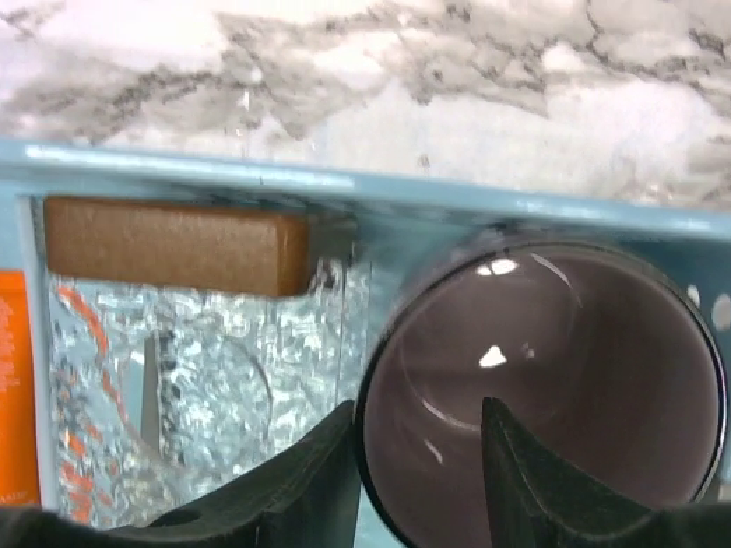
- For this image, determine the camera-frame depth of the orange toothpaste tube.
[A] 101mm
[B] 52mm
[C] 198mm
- C
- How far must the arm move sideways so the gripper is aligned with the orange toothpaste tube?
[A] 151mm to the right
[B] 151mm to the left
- B
